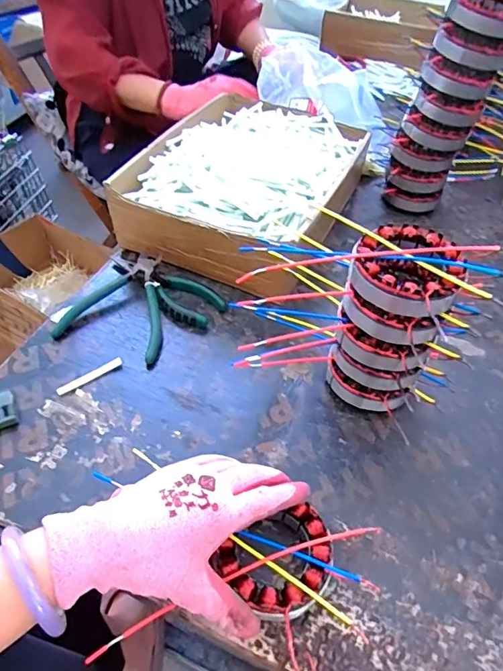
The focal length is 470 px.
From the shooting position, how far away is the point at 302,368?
1.631ft

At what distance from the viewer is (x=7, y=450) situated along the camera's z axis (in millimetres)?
416

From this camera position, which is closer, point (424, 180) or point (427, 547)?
point (427, 547)

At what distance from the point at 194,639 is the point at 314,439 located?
17.04 inches

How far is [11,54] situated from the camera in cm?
104.3

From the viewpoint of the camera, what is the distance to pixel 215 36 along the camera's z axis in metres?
1.015

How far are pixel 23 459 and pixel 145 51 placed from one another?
2.533ft

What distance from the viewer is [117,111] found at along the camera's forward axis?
84.1cm

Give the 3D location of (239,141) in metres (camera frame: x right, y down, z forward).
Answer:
(-0.017, -0.260, 0.631)

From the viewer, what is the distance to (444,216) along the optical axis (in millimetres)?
698

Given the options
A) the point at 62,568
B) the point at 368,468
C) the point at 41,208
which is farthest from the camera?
the point at 41,208

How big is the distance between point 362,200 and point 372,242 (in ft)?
1.215

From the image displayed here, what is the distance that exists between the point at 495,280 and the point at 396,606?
0.434 m

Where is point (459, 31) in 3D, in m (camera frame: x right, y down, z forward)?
(0.235, -0.343, 0.531)

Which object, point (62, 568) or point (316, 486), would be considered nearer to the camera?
point (62, 568)

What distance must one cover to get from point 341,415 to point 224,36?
3.095 feet

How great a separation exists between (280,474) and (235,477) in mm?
44

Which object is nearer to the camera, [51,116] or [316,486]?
[316,486]

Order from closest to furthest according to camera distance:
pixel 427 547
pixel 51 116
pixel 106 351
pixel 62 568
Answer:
pixel 62 568 → pixel 427 547 → pixel 106 351 → pixel 51 116

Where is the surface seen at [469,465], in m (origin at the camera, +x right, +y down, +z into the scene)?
(0.198, 0.118, 0.428)

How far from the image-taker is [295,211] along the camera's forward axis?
0.552 meters

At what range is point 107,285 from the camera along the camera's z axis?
0.539 metres

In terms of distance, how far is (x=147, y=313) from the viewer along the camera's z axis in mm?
526
